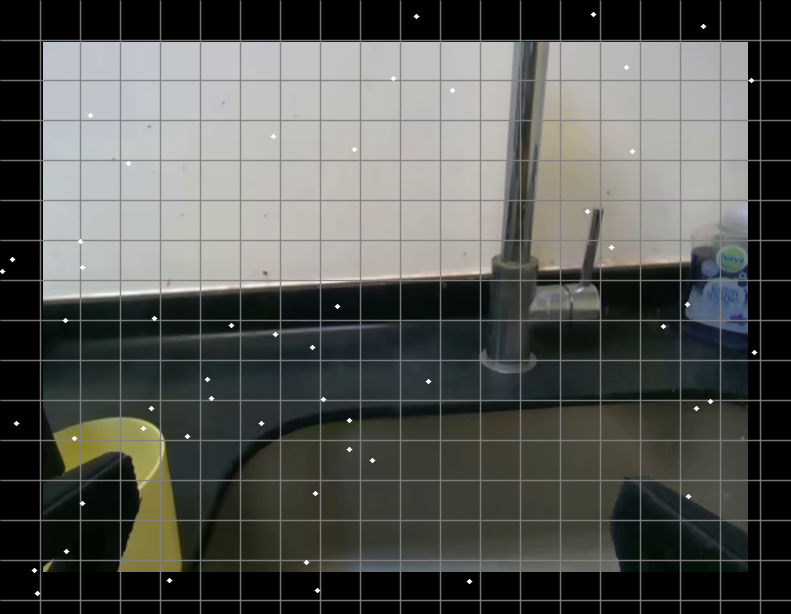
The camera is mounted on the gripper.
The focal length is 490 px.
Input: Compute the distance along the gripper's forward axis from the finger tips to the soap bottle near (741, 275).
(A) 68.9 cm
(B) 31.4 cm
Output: B
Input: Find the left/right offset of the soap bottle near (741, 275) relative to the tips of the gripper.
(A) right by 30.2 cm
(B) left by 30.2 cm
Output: A
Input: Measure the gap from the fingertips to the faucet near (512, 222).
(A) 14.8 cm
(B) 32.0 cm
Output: B
